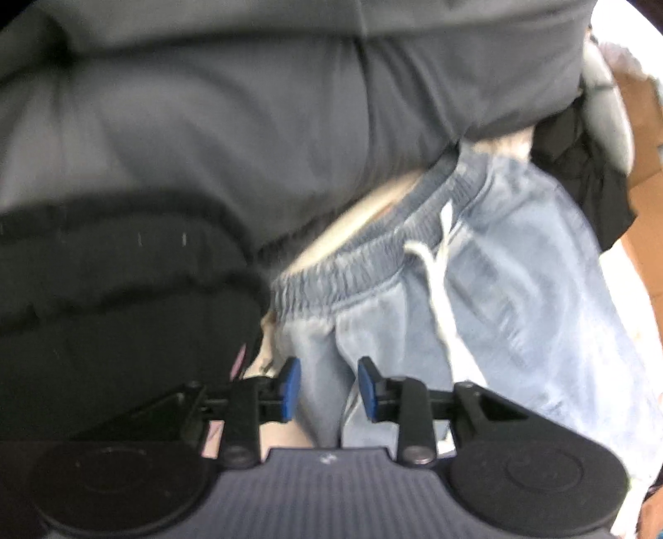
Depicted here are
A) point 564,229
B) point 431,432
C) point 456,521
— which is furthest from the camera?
point 564,229

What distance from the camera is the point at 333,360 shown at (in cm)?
25.6

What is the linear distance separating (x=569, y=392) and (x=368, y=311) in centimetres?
31.8

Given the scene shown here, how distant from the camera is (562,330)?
0.300 metres

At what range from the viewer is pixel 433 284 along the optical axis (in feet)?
0.943

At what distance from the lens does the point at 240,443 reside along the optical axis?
0.203ft

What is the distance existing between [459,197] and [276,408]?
0.283 m

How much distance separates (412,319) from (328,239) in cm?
11.0

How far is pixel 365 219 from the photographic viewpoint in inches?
11.53

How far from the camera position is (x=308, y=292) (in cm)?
25.5

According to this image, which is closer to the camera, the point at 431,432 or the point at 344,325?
the point at 431,432

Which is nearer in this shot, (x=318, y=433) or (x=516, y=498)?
(x=516, y=498)

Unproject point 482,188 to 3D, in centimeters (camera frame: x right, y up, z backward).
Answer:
(16.1, 10.5, -29.4)

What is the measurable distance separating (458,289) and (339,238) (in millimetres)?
135

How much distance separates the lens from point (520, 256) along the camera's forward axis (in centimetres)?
31.0

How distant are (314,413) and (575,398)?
36.8cm

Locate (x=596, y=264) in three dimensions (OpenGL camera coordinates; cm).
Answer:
(37.1, 2.7, -31.2)

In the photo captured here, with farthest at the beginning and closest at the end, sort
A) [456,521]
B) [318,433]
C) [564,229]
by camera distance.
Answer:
1. [564,229]
2. [318,433]
3. [456,521]

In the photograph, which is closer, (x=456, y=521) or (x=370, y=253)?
(x=456, y=521)

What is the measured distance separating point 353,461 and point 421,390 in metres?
0.043

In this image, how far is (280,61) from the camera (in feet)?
0.441

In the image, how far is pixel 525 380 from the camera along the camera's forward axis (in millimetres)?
289

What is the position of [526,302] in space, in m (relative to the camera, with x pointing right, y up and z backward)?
(0.226, -0.022, -0.307)
